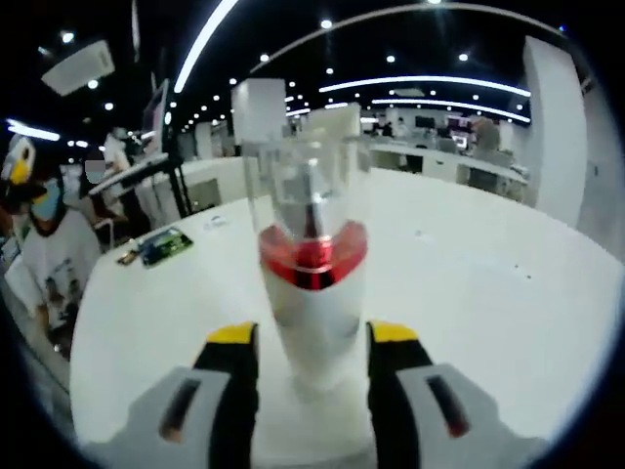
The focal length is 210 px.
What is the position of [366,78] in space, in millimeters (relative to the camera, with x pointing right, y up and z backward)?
(1368, 3924, -3980)

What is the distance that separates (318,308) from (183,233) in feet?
1.423

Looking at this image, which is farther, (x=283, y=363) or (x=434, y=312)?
(x=434, y=312)

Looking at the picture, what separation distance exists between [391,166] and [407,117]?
128.95 inches

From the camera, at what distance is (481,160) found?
202.3cm

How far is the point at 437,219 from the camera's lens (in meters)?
0.378

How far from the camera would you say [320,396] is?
0.118 metres

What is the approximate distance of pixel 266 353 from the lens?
0.512ft

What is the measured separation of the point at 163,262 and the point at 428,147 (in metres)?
3.772

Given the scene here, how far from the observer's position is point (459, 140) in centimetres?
316.6

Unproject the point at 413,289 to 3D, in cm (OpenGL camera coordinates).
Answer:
(11.8, -6.7, -21.3)

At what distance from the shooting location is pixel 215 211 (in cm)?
50.9

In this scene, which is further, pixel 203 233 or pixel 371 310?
pixel 203 233

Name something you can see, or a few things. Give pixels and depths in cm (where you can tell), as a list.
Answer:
- counter [508,283]
- pump bottle [311,283]: 6.9 cm

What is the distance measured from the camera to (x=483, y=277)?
204 mm

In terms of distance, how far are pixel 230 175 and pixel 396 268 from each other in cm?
190.1

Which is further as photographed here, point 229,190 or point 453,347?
point 229,190

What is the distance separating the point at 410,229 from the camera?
34.8 centimetres
